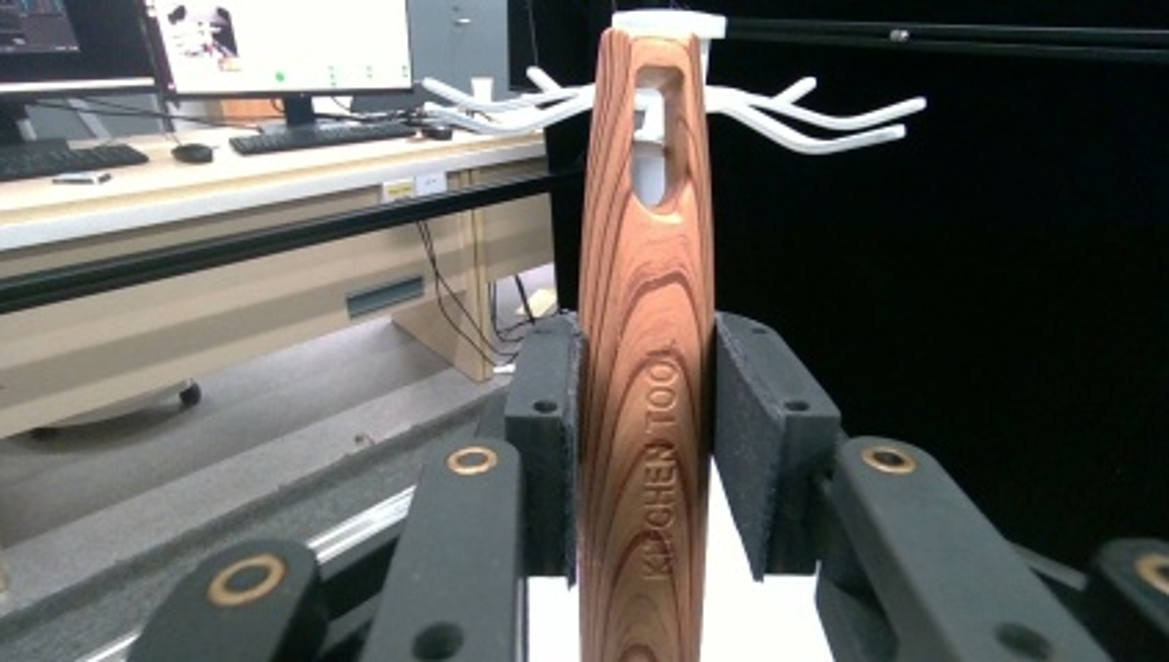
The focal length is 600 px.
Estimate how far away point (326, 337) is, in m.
2.19
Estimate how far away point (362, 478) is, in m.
1.55
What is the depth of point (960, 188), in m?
1.02
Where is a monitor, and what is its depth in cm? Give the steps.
Pixel: (257, 48)
Endpoints: (161, 63), (409, 63)
Apparent span = 409 - 161 = 248 px
Physical span ≈ 61.5 cm
Depth = focal length × physical span / apparent span = 600 × 61.5 / 248 = 148.8 cm
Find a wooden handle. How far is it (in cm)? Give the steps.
Pixel: (646, 252)
Endpoints: (588, 346), (709, 346)
Apparent span = 709 - 588 = 121 px
Physical span ≈ 2.0 cm
Depth = focal length × physical span / apparent span = 600 × 2.0 / 121 = 9.9 cm
